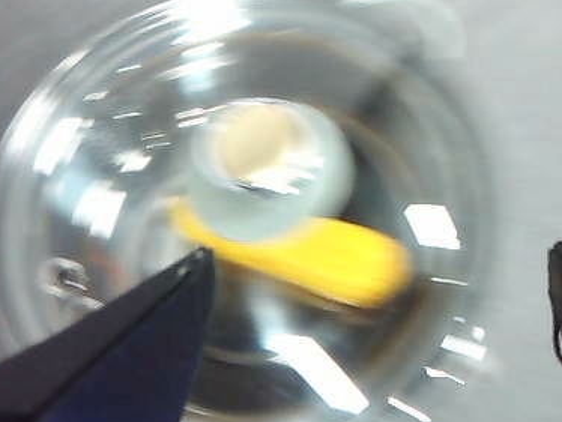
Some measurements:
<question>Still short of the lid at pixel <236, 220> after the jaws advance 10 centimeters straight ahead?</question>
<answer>yes</answer>
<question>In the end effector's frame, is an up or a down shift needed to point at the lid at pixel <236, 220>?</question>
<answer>Go down.</answer>
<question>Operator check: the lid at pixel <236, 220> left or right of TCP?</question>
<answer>Going by the photo, left.</answer>
